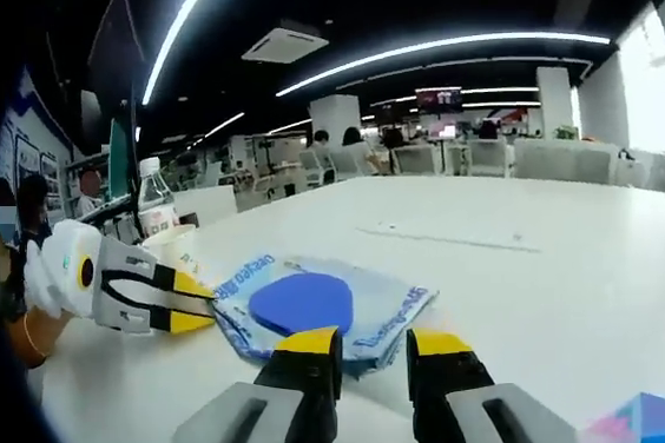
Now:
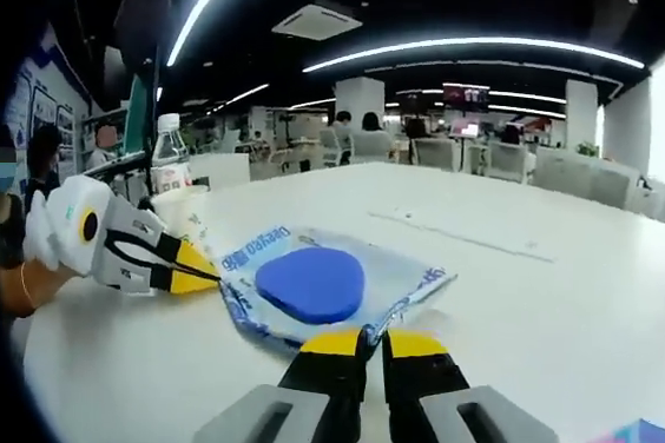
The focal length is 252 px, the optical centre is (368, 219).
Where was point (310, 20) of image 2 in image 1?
[278, 44]
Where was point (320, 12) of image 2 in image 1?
[286, 35]
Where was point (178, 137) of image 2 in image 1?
[160, 179]
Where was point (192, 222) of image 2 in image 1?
[184, 260]
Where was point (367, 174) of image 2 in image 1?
[349, 191]
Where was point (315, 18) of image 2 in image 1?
[282, 41]
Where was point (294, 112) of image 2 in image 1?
[272, 137]
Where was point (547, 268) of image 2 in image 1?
[537, 258]
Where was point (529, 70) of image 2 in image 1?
[499, 63]
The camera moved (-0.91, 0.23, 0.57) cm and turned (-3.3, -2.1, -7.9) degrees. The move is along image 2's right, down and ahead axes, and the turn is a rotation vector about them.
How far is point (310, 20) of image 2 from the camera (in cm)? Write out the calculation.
In image 1: (278, 44)
Lens distortion: too large to triangulate
Estimated depth ≈ 250.5 cm
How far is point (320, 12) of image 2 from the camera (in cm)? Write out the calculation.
In image 1: (286, 35)
Lens distortion: too large to triangulate
Estimated depth ≈ 232.7 cm
